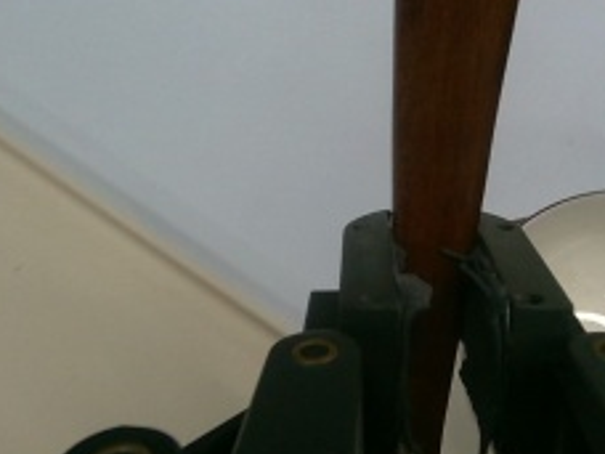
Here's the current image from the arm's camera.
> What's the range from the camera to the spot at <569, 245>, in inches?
About 8.1 in.
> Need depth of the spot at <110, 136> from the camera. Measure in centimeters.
About 31.5 cm.
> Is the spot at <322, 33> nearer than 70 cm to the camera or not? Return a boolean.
True
